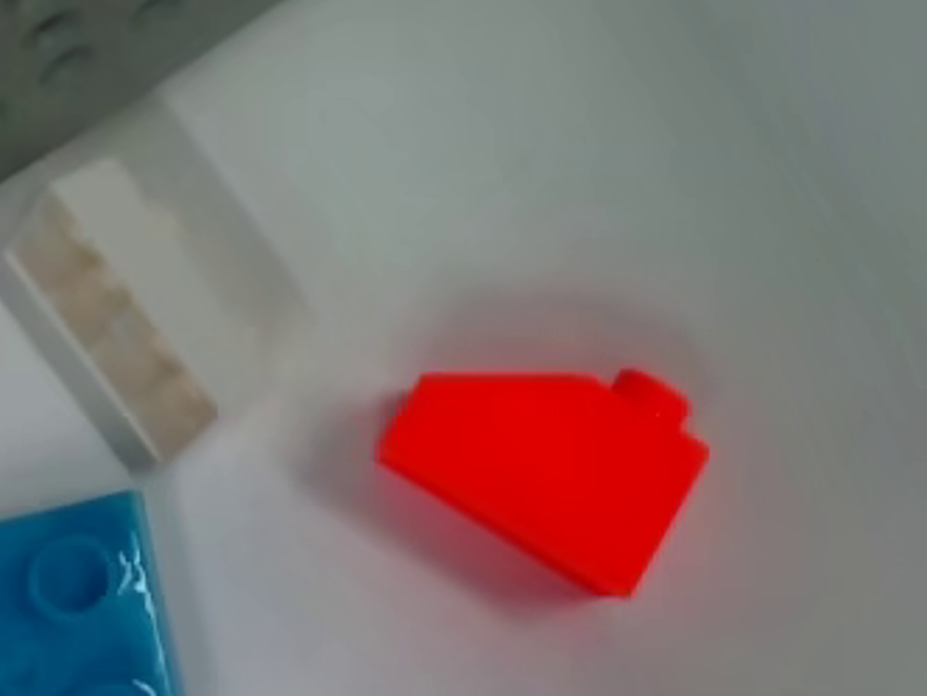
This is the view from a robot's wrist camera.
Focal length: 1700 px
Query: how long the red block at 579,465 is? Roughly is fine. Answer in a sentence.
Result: A ruler laid along the red block at 579,465 would read about 29 mm.
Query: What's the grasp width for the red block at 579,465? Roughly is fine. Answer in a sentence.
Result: For the red block at 579,465, the width is 19 mm.
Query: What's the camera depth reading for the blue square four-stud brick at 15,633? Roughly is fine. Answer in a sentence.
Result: In this image, the depth of the blue square four-stud brick at 15,633 is roughly 181 mm.
